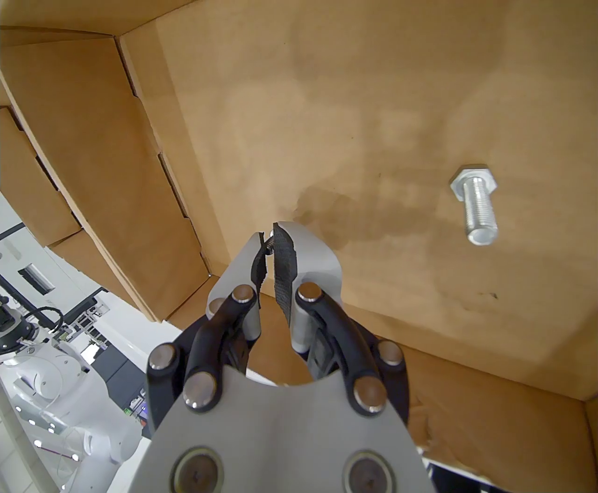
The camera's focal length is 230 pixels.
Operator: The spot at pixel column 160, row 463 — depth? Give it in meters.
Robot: 0.046
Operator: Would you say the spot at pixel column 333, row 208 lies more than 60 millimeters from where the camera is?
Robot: Yes
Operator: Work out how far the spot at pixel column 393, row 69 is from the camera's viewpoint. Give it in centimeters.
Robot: 7.7
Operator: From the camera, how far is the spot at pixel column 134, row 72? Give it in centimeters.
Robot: 13.2
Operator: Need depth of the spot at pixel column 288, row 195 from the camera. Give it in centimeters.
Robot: 13.4
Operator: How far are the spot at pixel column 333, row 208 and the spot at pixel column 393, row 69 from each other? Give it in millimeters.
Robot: 67
